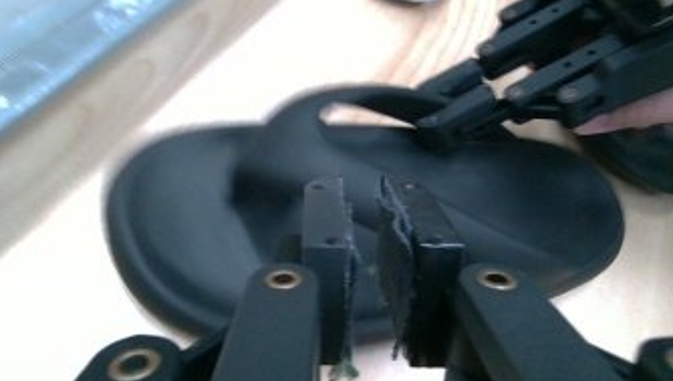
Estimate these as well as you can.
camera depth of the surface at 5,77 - 20.0 cm.
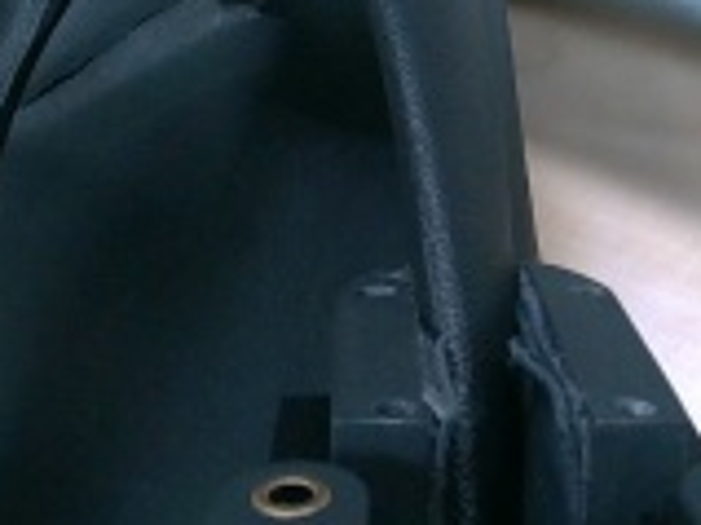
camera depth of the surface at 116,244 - 17.8 cm.
